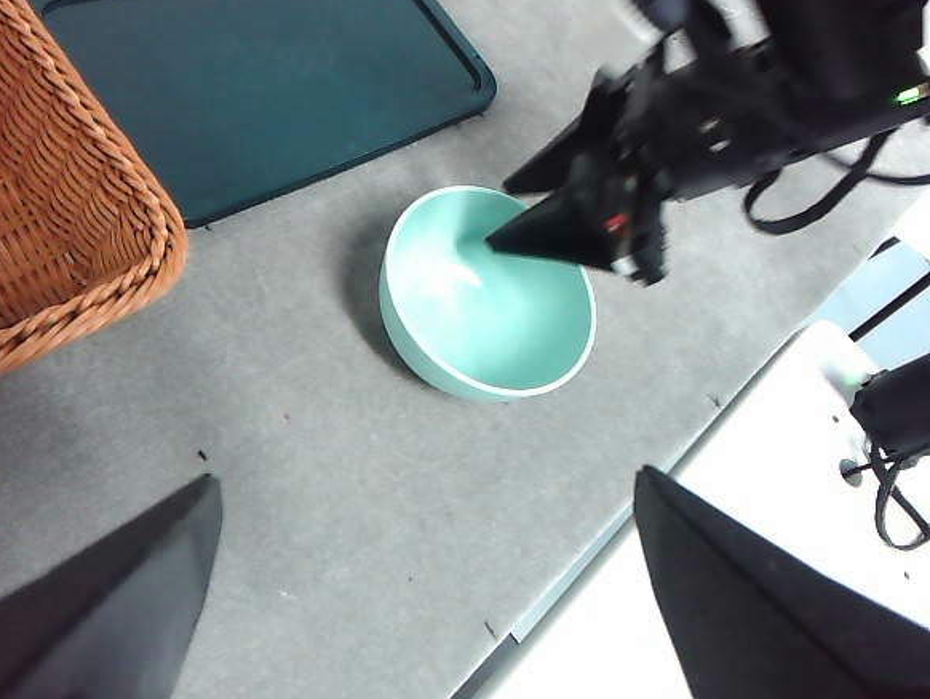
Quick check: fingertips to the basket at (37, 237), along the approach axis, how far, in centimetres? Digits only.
22.4
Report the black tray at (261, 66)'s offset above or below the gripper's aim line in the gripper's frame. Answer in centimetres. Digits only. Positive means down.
-5.8
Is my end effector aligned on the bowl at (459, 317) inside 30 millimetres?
Nope.
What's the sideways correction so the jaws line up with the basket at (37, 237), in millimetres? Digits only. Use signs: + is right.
-183
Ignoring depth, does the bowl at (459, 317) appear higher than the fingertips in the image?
Yep.
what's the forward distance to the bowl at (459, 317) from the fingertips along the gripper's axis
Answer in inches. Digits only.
11.5
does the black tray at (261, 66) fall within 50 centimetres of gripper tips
Yep.
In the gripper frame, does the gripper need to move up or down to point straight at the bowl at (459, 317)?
down
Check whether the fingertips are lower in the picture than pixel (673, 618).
Nope.
